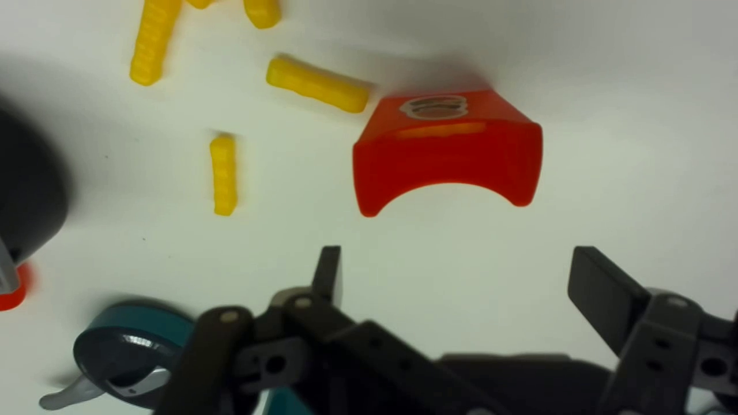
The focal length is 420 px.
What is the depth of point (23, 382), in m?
0.43
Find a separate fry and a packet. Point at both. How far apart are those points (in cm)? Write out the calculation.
Separate fry: at (224, 174), depth ≈ 25.5 cm
Packet: at (450, 154), depth ≈ 17.9 cm
Gap in the image plane ≈ 12.2 cm
Depth gap = 25.5 - 17.9 = 7.6 cm
Total distance = sqrt(gap in the image plane^2 + depth gap^2) = sqrt(12.2^2 + 7.6^2) = 14.4 cm
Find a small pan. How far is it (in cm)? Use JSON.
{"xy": [130, 352], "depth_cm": 32.9}
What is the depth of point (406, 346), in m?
0.09
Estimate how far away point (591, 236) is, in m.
0.27
